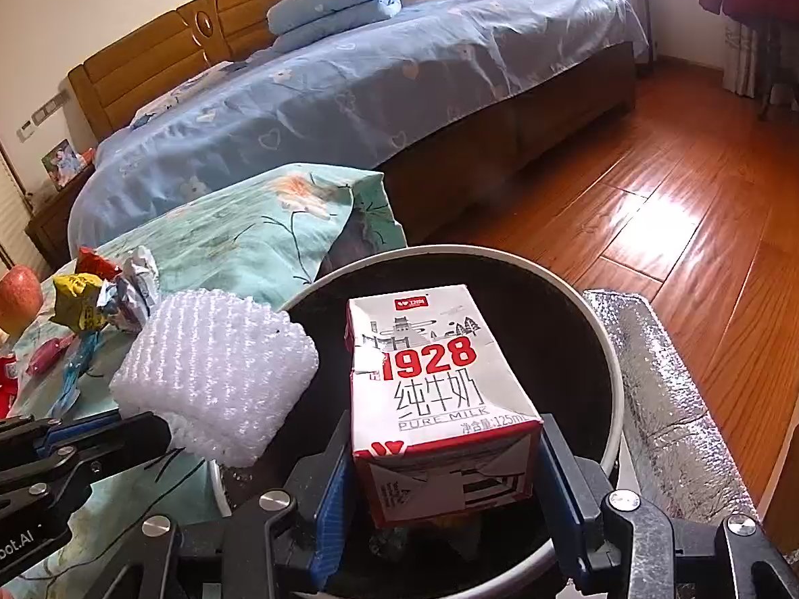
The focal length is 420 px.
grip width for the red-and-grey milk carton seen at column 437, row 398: 4.6 cm
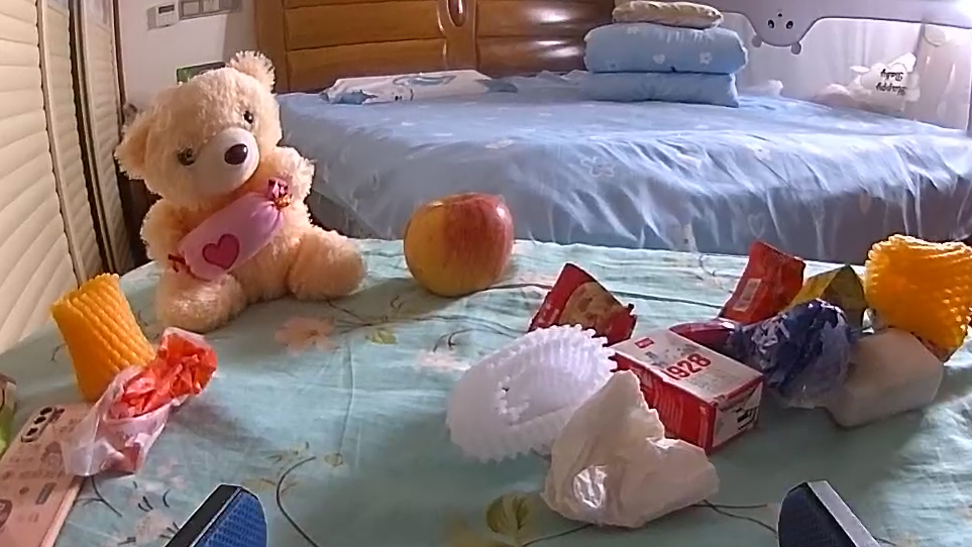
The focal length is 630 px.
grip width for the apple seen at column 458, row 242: 9.0 cm
